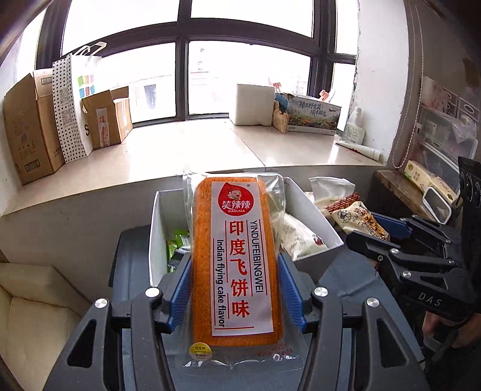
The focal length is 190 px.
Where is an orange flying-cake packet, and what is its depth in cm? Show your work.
Pixel: (234, 251)
Endpoints: (192, 262), (276, 259)
Apparent span = √((276 − 192)² + (262 − 259)²) = 84 px
Real span ≈ 5.3 cm
Distance = focal length × real span ÷ apparent span = 190 × 5.3 ÷ 84 = 12.0 cm
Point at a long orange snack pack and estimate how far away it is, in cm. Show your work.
Pixel: (203, 197)
Endpoints: (192, 262), (276, 260)
Apparent span = √((276 − 192)² + (262 − 260)²) = 84 px
Real span ≈ 5.3 cm
Distance = focal length × real span ÷ apparent span = 190 × 5.3 ÷ 84 = 12.0 cm
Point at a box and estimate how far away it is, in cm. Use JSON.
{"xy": [107, 109], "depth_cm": 45.3}
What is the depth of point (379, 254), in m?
0.111
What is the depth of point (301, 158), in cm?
48.4
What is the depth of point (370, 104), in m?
0.535
